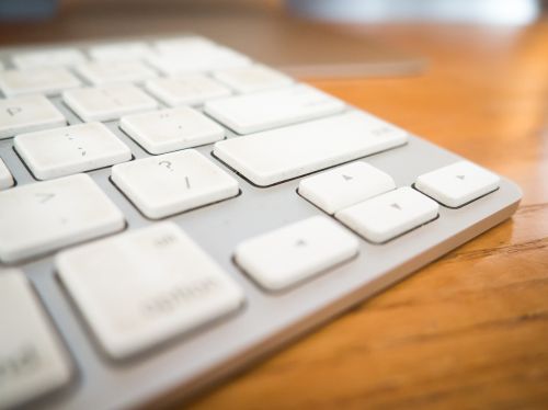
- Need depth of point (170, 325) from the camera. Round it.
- 10 cm.
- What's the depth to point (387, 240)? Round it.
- 11 cm.
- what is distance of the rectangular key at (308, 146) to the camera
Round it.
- 14 cm.
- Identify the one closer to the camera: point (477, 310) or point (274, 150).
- Point (477, 310).
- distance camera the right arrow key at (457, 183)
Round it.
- 13 cm.
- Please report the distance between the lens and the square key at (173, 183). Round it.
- 12 cm.
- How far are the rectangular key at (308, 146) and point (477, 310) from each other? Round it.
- 4 cm.
